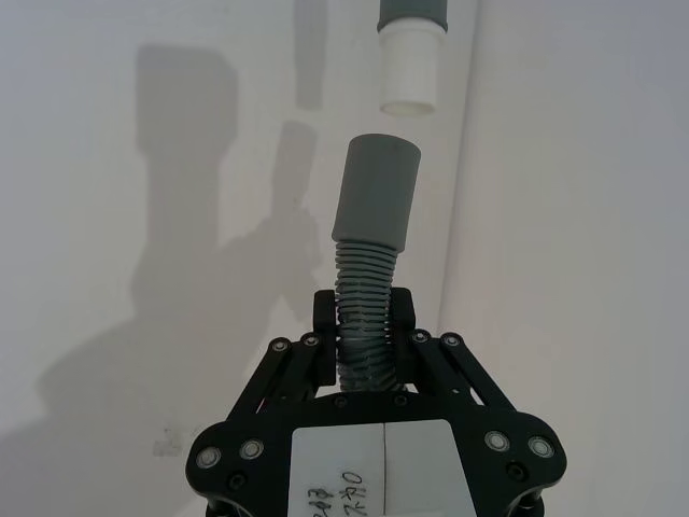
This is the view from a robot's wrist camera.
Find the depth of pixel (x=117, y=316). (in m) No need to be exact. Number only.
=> 0.21
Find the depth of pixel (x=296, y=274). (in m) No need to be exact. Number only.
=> 0.27
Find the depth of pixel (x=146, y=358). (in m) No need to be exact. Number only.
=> 0.22
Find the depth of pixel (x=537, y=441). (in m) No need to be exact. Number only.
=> 0.11
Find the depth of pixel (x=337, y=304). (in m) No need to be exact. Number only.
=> 0.15
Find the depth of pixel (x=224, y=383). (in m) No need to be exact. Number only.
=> 0.24
